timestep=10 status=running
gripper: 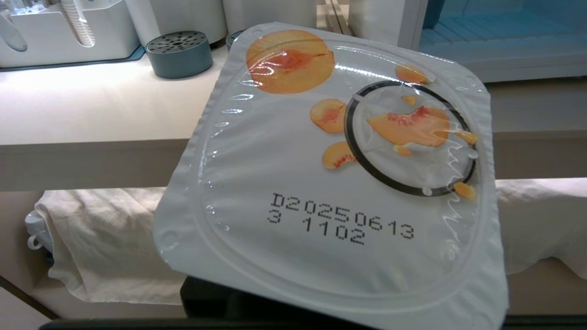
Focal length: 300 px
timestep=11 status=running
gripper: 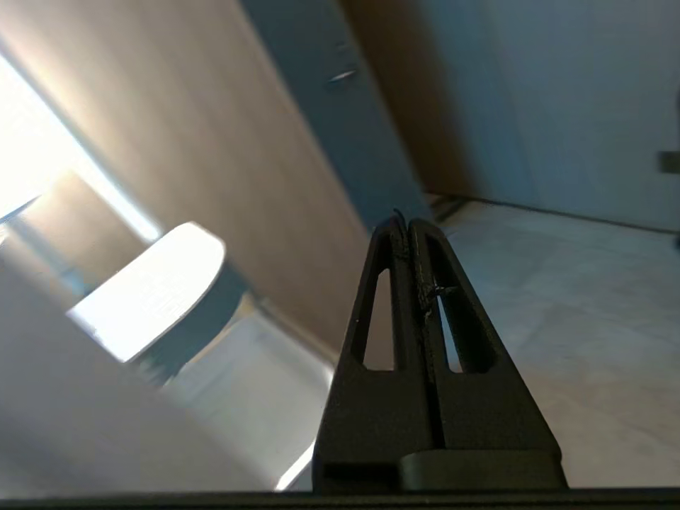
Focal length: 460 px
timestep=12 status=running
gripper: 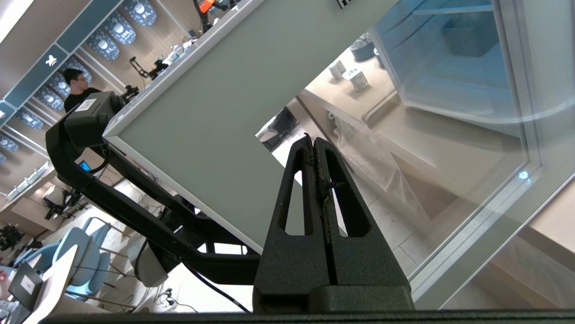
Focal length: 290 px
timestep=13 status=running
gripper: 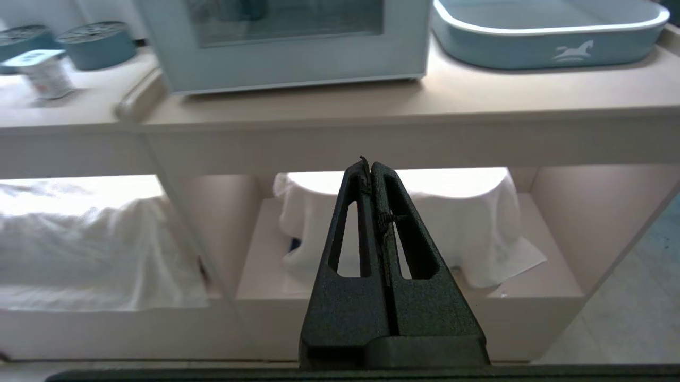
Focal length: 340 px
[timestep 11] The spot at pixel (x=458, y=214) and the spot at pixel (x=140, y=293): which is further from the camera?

the spot at pixel (x=458, y=214)

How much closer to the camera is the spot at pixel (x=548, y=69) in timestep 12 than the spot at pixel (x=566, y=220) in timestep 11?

166.9 cm

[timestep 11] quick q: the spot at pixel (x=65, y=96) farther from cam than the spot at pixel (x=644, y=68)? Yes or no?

no

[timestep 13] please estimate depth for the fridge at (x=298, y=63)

49.4 cm

